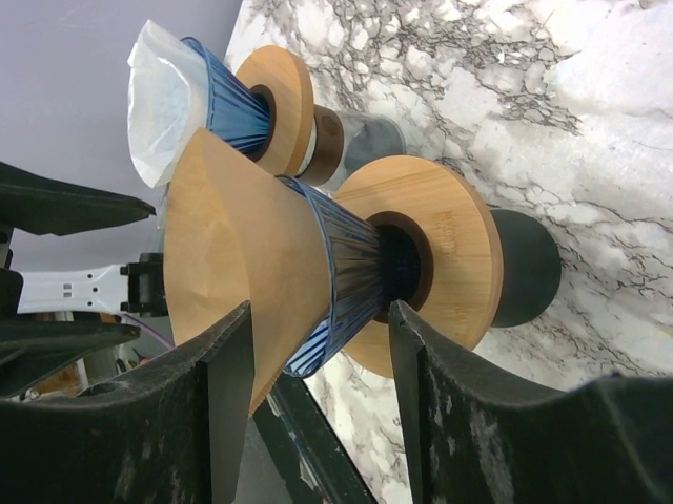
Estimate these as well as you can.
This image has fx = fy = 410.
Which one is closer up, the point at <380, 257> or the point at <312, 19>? The point at <380, 257>.
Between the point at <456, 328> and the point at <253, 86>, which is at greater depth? The point at <253, 86>.
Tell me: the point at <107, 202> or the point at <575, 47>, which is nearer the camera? The point at <107, 202>.
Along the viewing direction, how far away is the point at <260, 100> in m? Around 0.312 m.
